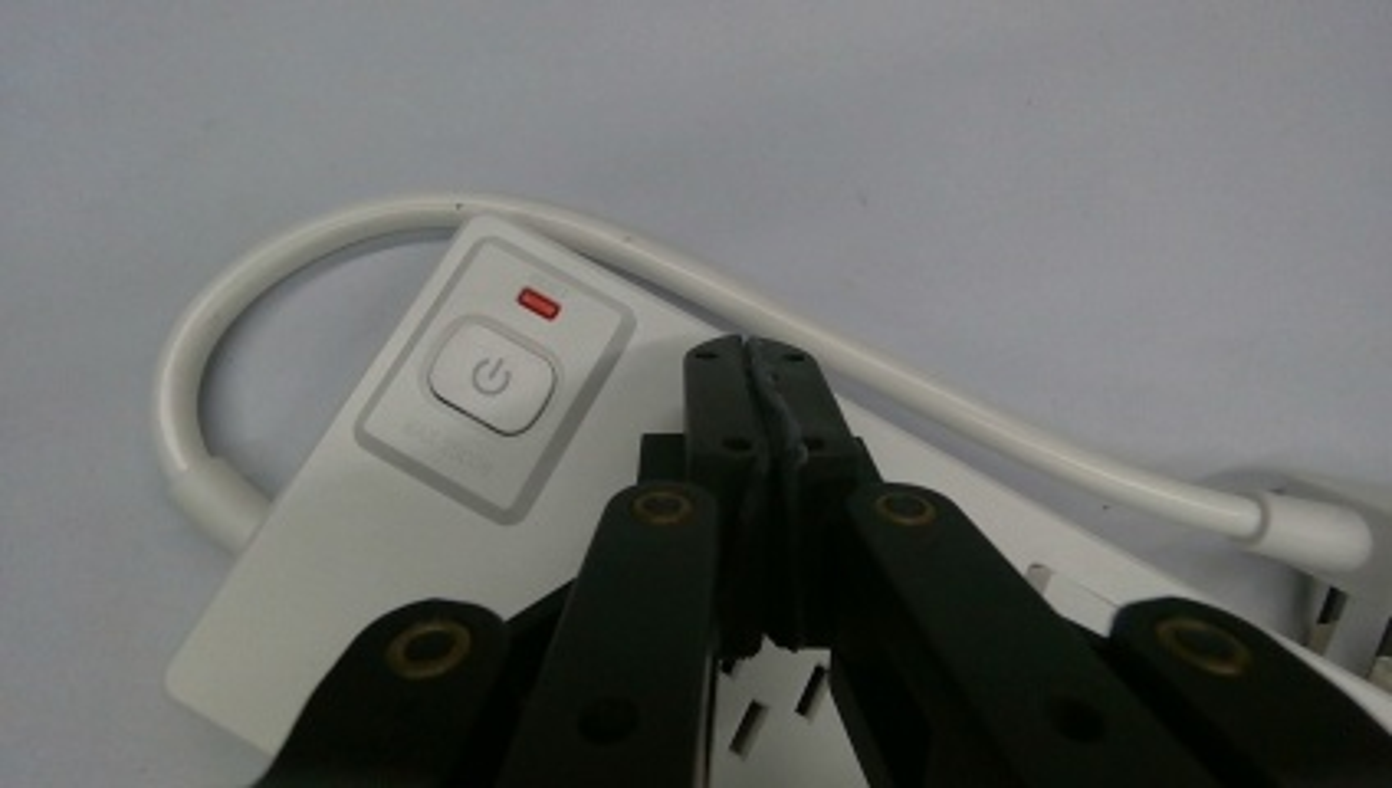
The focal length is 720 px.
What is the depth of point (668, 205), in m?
0.147
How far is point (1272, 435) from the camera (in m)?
0.149
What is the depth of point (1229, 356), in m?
0.152
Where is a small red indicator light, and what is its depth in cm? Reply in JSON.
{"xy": [540, 303], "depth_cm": 11.2}
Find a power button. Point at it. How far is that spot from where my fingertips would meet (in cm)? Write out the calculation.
Where the fingertips would meet: at (757, 441), depth: about 11.4 cm
Power button: at (490, 379), depth: about 10.8 cm
Ahead = object depth - fingertip depth = 10.8 - 11.4 = -0.6 cm
Right of the fingertips: about -4.1 cm
Down from the fingertips: about -1.0 cm
Total distance = sqrt(ahead^2 + right^2 + down^2) = sqrt((-0.6)^2 + (-4.1)^2 + (-1.0)^2) = 4.3 cm
